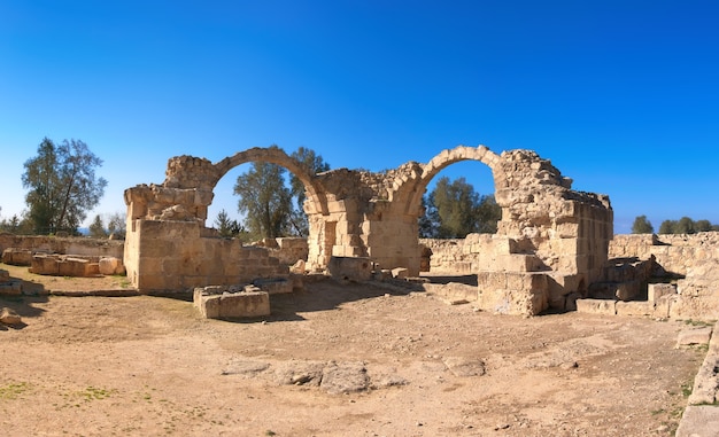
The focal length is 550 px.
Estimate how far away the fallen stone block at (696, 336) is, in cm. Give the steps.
Edge pixels: (676, 337), (711, 335)
True size ≈ 36.2 cm
Apparent size = √((711 − 676)² + (337 − 335)²) = 35 px
Distance = focal length × true size / apparent size = 550 × 36.2 / 35 = 568.9 cm
